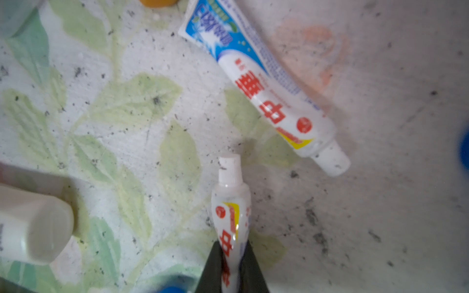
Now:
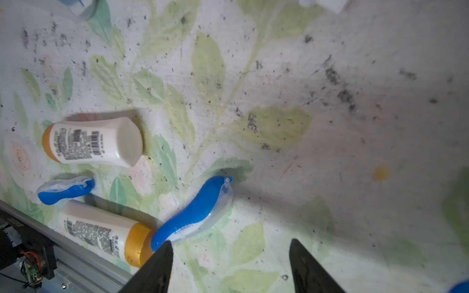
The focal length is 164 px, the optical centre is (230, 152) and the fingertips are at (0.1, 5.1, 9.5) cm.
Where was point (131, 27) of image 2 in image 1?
[80, 79]
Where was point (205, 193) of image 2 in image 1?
out of view
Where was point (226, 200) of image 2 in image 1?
out of view
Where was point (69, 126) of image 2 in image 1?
out of view
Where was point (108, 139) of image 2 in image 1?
[13, 235]
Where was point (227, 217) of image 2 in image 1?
out of view
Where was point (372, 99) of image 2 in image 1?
[342, 248]
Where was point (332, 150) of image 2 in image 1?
[301, 285]
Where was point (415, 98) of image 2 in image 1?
[378, 258]
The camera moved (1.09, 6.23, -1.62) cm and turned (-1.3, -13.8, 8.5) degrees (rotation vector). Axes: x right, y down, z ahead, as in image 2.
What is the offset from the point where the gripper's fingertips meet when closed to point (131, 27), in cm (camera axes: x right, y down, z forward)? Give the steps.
Same point in image 1: (80, 79)
Lens distortion: small
Without the rotation = (80, 79) rotated by (1.3, 13.8, -8.5) degrees = (132, 104)
Disparity in y = 104 − 27 = 77 px
Pixels from centre = 104 − 152 = -48 px
Depth = (focal length × move down − pixels from centre × move ahead) ÷ disparity = (164 × 6.23 − (-48) × (-1.62)) ÷ 77 = (1021.72 − 77.76) ÷ 77 = 943.96 ÷ 77 = 12.3 cm
Right of the camera ≈ -7.4 cm
Down from the camera ≈ -8.8 cm
Offset = (right, down, depth) − fingertips = (-7.4, -8.8, 12.3) − (0.1, 5.1, 9.5) = (-7.5, -13.9, 2.8) cm
Between the fingers? no
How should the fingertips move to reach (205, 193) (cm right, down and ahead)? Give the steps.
Same point in image 1: out of view, so can't triangulate
Depth ≈ 12.1 cm
Right of the camera ≈ -1.8 cm
Down from the camera ≈ 2.8 cm
Offset = (right, down, depth) − fingertips = (-1.8, 2.8, 12.1) − (0.1, 5.1, 9.5) = (-1.9, -2.3, 2.6) cm
Between the fingers? no
